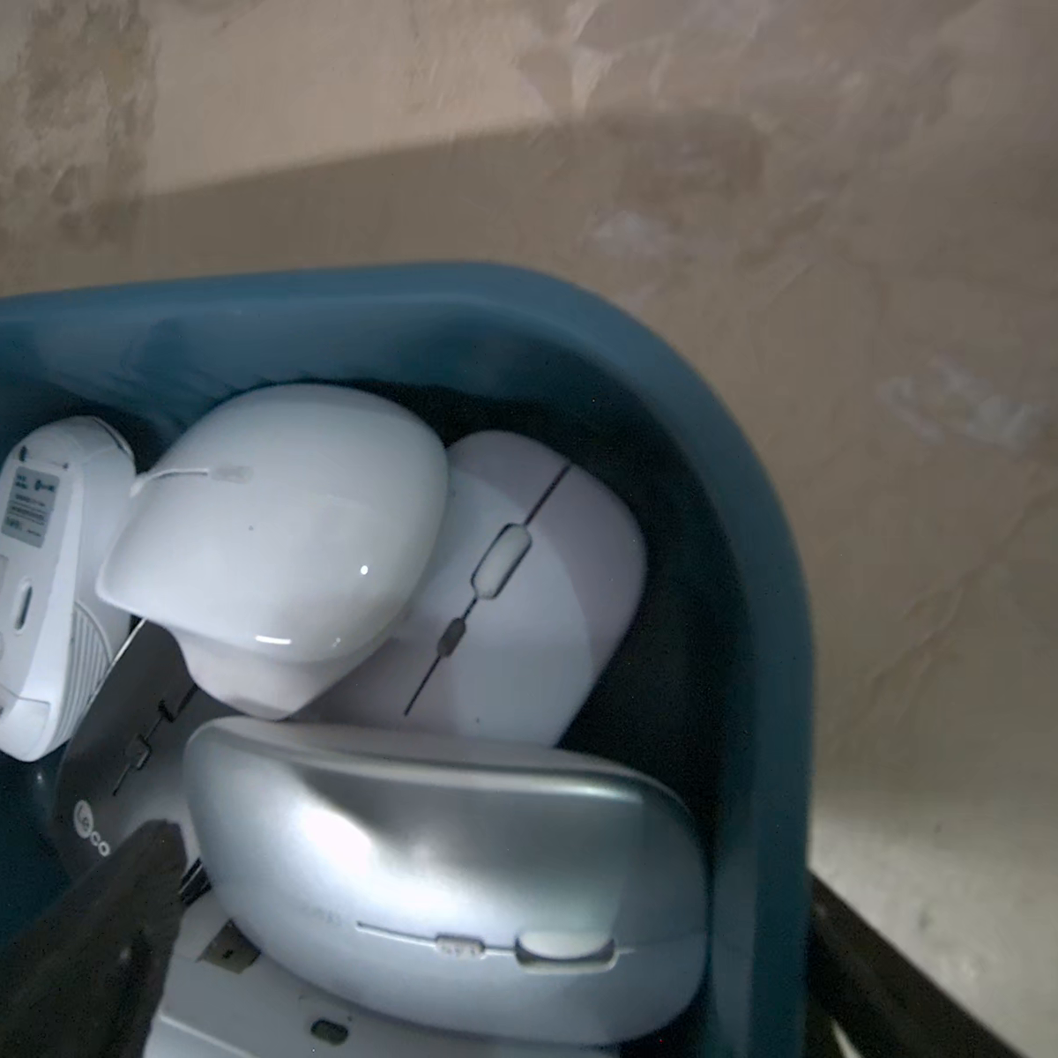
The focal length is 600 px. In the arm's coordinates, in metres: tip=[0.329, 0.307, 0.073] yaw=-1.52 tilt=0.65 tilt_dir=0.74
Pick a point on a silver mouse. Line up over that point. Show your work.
Silver mouse: at (454, 871)
Where the gripper would land: (451, 863)
Gap right in the image ≈ 0.000 m
Gap up in the image ≈ -0.002 m
Image right, in the arm's axes = (cos(yaw), sin(yaw)) = (cos(-1.52), sin(-1.52)) = (0.051, -0.999)
Image up, in the arm's axes = (-sin(yaw), cos(yaw)) = (0.999, 0.051)
Move = gap right · image right + gap up · image up = 0.000 · (0.051, -0.999) + (-0.002) · (0.999, 0.051) = (-0.002, 0.000) m
New position = tip + move = (0.329, 0.307) + (-0.002, 0.000) = (0.327, 0.307) m
Length of the move = √((-0.002)² + 0.000²) = 0.002 m
Lined up already (within 0.02 m)? 0.002 < 0.02, so yes
